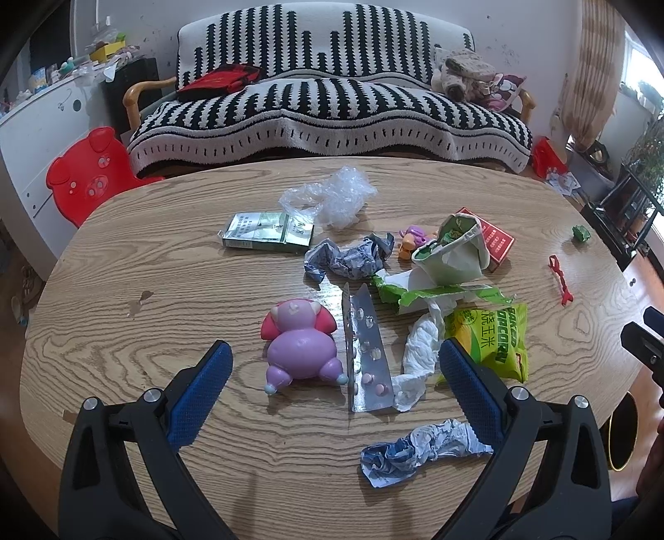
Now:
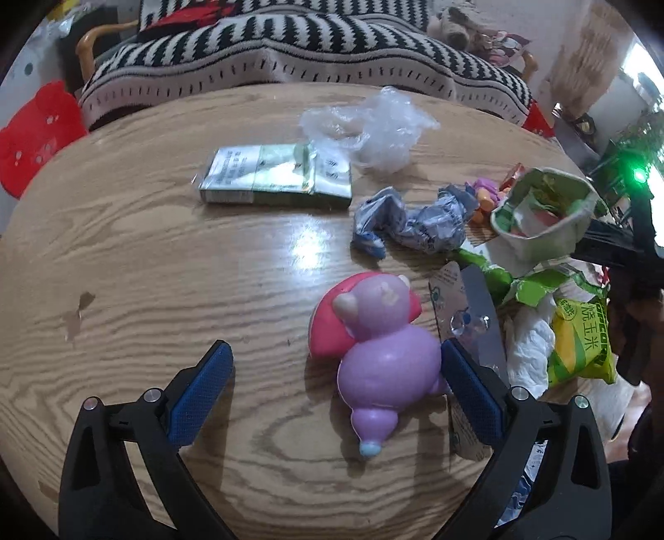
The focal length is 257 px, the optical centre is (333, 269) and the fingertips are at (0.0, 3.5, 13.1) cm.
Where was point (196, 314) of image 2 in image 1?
[214, 305]
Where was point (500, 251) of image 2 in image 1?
[418, 276]
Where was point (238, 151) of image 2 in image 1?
[247, 216]
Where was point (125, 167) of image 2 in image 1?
[174, 218]
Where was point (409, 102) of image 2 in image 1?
[357, 176]
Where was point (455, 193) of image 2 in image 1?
[374, 238]
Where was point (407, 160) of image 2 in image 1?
[350, 219]
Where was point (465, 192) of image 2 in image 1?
[381, 237]
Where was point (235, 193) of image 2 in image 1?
[242, 242]
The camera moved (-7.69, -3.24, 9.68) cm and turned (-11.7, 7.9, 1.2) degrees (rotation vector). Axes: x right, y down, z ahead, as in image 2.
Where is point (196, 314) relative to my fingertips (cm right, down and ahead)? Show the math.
In image 1: (214, 305)
Lens distortion: large, but it mostly cancels out here
With the camera's turn undone = (214, 305) rotated by (11.7, -7.9, -1.2) degrees = (169, 256)
Parallax in y = 256 - 314 = -58 px
Pixels from centre = 256 - 269 = -13 px
Depth = (focal length × move down - pixels from centre × move ahead) / parallax = (257 × (-3.24) - (-13) × 9.68) / (-58) = (-832.68 - (-125.84)) / (-58) = -706.84 / (-58) = 12.2 cm
Right of the camera ≈ -7.4 cm
Down from the camera ≈ 2.4 cm
From the fingertips = (right, down, depth) - fingertips = (-7.4, 2.4, 12.2) - (0.0, 3.5, 13.1) = (-7.4, -1.1, -0.9) cm
Between the fingers? no
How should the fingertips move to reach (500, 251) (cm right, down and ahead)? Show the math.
In image 1: (418, 276)
Lens distortion: too large to triangulate
Depth ≈ 15.8 cm
Right of the camera ≈ 12.2 cm
Down from the camera ≈ -1.3 cm
From the fingertips = (right, down, depth) - fingertips = (12.2, -1.3, 15.8) - (0.0, 3.5, 13.1) = (12.2, -4.8, 2.7) cm
Between the fingers? no
